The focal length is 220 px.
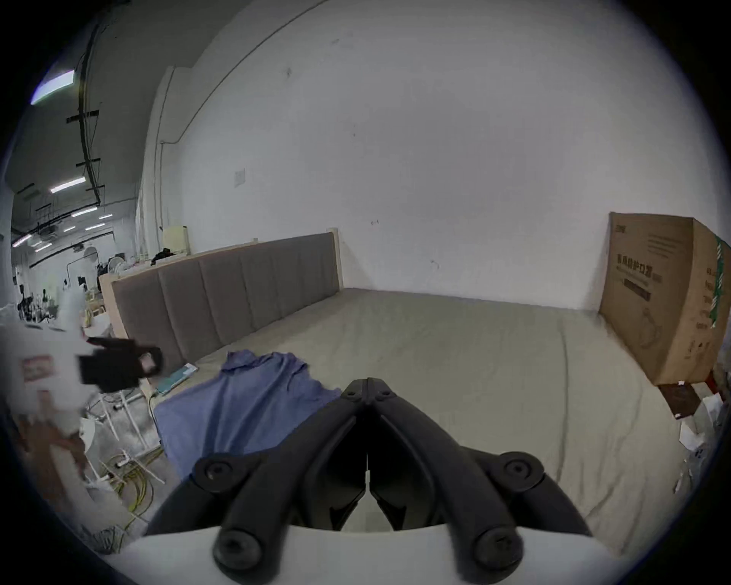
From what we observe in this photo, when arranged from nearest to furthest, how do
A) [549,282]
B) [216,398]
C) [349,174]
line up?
1. [216,398]
2. [549,282]
3. [349,174]

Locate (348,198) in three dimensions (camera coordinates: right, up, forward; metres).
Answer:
(-0.097, 0.547, 1.184)

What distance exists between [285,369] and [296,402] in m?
0.145

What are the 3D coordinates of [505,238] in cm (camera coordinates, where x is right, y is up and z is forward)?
(64.3, 25.1, 84.0)

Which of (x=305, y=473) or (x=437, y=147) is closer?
(x=305, y=473)

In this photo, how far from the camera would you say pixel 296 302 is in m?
1.024

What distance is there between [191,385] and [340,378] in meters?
0.462

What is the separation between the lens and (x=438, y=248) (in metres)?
1.026

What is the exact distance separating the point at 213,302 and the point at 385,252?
2.876 ft

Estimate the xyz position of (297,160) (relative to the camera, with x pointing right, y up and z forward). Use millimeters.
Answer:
(-471, 918, 1271)

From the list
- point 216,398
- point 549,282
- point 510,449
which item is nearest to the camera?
point 510,449

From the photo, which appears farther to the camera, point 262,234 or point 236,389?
point 262,234

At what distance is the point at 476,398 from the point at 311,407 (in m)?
0.369

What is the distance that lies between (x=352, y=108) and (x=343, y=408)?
1.449 m

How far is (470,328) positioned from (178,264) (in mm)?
1033

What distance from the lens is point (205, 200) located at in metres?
2.073

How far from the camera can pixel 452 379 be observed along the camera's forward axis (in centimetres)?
48.0

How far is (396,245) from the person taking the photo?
44.55 inches

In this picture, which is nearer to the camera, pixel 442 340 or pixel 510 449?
pixel 510 449

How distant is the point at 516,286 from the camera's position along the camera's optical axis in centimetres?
87.3

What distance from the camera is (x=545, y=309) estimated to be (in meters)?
0.770

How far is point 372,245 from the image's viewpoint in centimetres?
120.3

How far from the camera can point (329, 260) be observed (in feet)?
4.031
